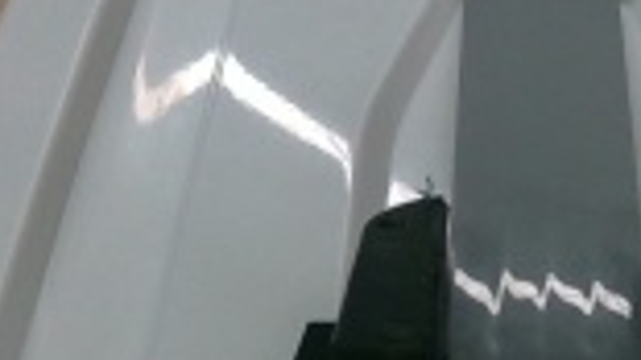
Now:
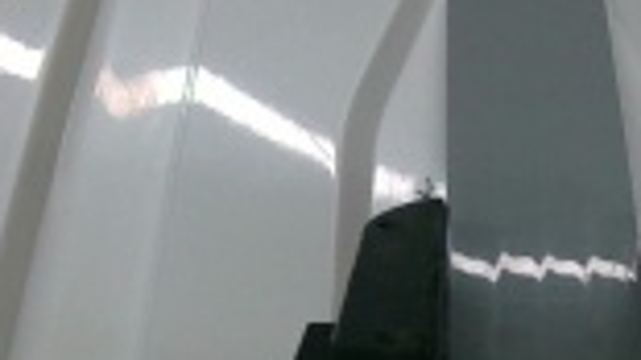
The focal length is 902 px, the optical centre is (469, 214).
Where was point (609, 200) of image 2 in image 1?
moved
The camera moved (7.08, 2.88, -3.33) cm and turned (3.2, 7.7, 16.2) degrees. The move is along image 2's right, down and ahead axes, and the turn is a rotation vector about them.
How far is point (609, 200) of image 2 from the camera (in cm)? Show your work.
Match in image 1: it moved, so can't triangulate
Estimated depth: about 10.8 cm
